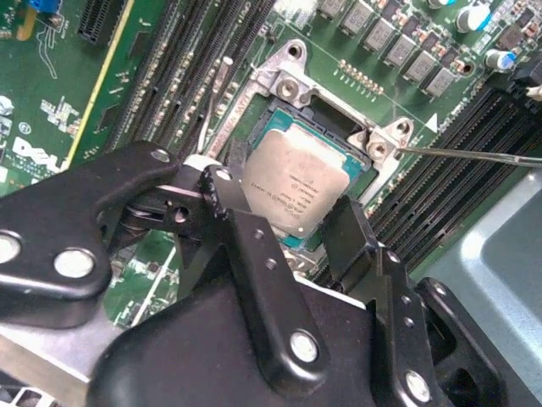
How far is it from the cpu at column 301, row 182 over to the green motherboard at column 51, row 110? about 0.113 m
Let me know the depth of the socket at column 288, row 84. about 0.133 m
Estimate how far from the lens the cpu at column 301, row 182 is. about 0.149 m
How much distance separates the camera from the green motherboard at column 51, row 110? about 0.144 m
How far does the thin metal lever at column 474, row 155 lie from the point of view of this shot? about 0.107 m
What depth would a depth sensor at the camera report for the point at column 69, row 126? about 0.147 m
